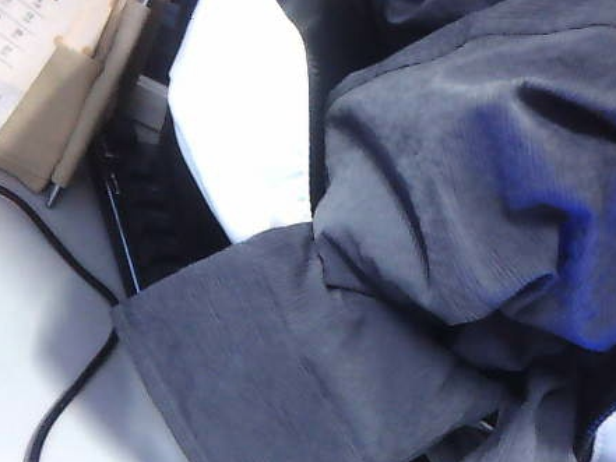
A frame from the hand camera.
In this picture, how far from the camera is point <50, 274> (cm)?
approx. 32.4 cm
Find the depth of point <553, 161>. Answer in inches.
approx. 8.2 in
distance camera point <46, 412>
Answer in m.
approx. 0.265 m
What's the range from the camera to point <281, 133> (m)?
approx. 0.280 m
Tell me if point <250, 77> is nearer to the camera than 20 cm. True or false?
false
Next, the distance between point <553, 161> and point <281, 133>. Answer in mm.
approx. 118 mm
